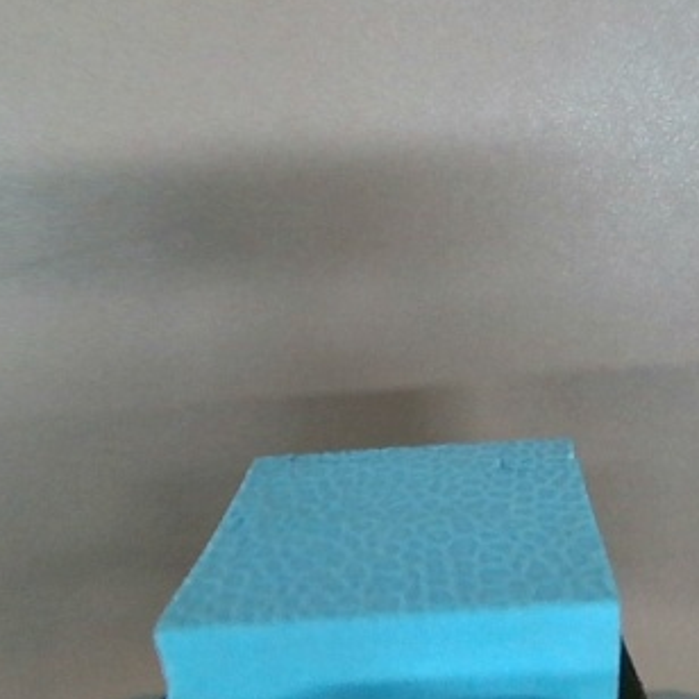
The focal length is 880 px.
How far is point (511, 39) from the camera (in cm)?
21.9
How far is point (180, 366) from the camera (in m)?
0.233
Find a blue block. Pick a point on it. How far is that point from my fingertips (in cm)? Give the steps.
Where the fingertips would meet: at (419, 636), depth: about 16.4 cm
Blue block: at (389, 636), depth: about 10.8 cm
Forward = object depth - fingertip depth = 10.8 - 16.4 = -5.6 cm
Right of the fingertips: about 0.0 cm
Down from the fingertips: about -2.0 cm
Straight-line distance = sqrt(forward^2 + right^2 + down^2) = sqrt((-5.6)^2 + 0.0^2 + (-2.0)^2) = 5.9 cm
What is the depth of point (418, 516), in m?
0.136
